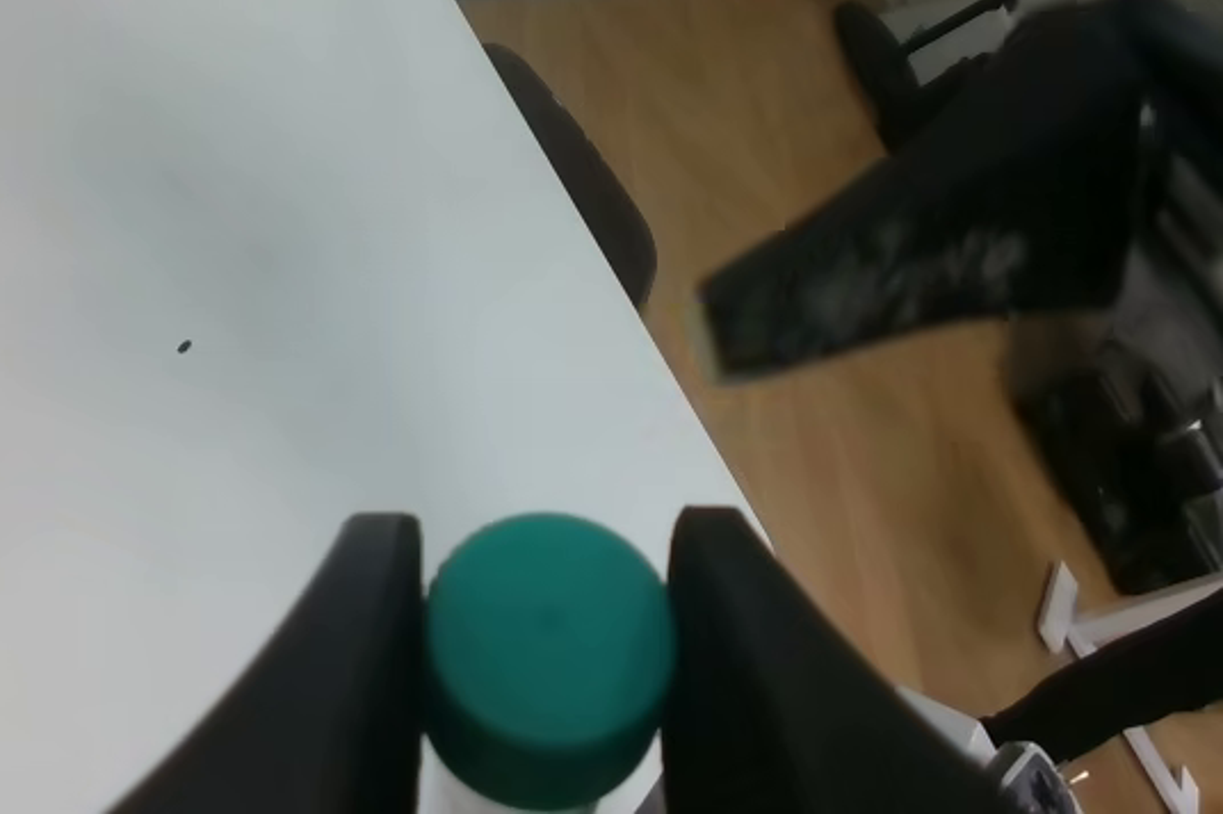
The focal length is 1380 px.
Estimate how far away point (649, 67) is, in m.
2.97
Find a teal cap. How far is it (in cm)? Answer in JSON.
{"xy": [551, 641], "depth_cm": 10.7}
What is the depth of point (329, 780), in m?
0.08
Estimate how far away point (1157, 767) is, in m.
3.25
